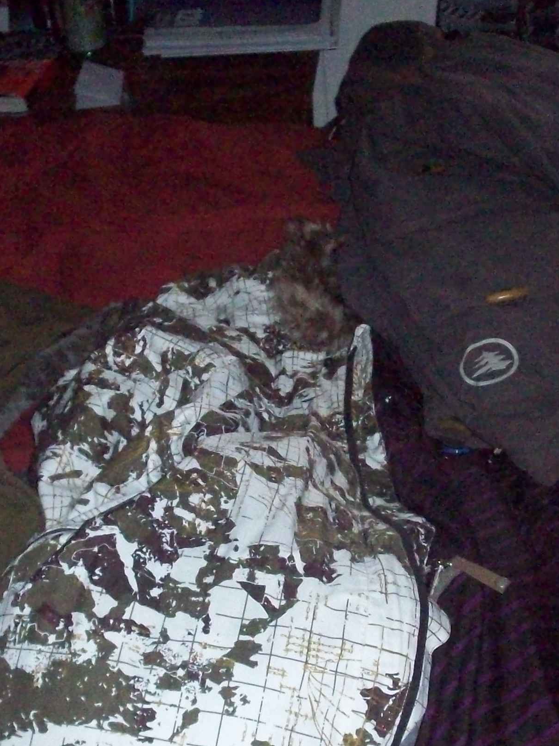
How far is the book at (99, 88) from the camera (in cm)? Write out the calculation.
Edge pixels: (74, 85), (124, 85)
Real size: about 7.1 cm
Size in the image = 124 - 74 = 50 px
Focal length: about 1510 px
Distance from the camera = focal length * real size / size in the image = 1510 * 7.1 / 50 = 214.4 cm
